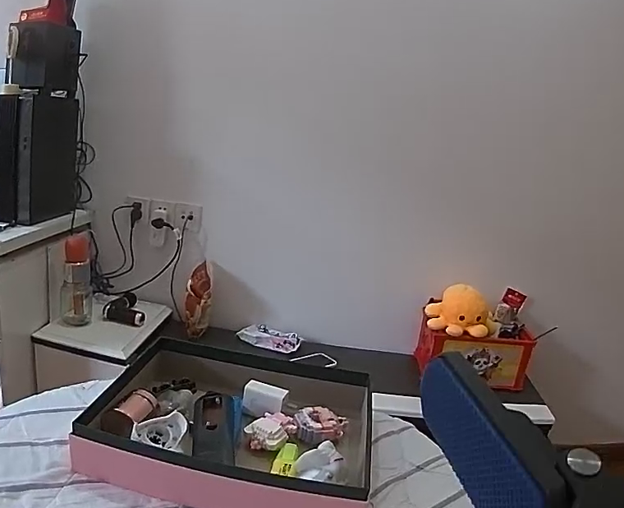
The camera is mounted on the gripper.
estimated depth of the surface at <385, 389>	134 centimeters
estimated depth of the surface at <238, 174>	150 centimeters
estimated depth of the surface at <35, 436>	45 centimeters
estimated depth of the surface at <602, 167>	144 centimeters
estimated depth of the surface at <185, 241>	154 centimeters
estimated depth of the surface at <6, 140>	116 centimeters
